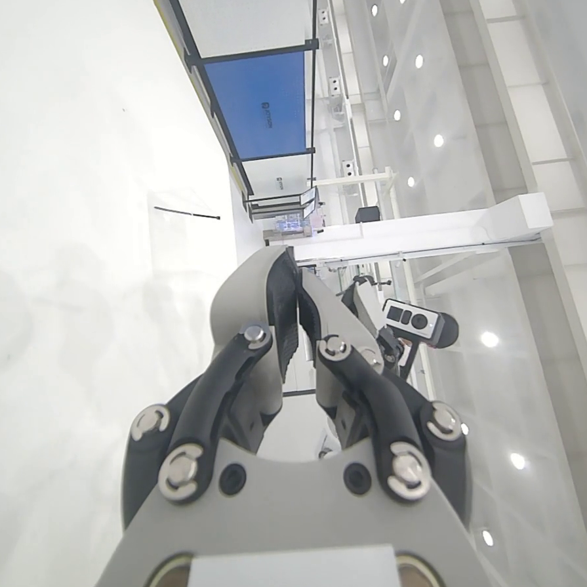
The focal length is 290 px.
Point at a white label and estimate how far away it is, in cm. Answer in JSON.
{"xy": [345, 570], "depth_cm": 4.7}
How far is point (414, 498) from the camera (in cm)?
5.5
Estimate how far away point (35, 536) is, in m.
0.147
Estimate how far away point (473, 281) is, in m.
3.853
